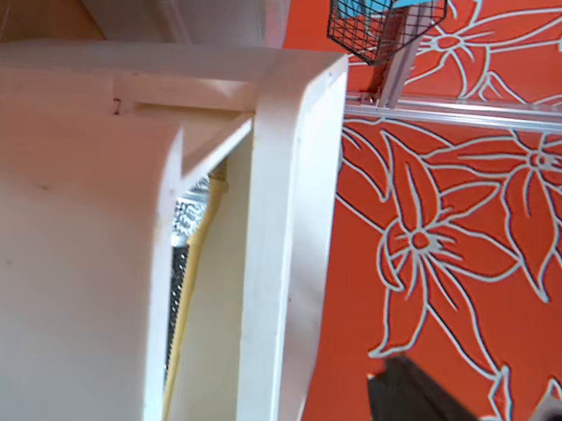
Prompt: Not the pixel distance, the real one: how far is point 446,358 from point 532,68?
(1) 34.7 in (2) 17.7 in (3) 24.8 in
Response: 2

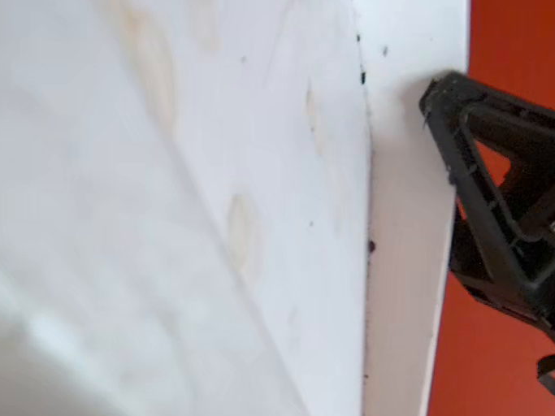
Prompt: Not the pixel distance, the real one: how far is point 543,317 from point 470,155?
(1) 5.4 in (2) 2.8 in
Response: 2

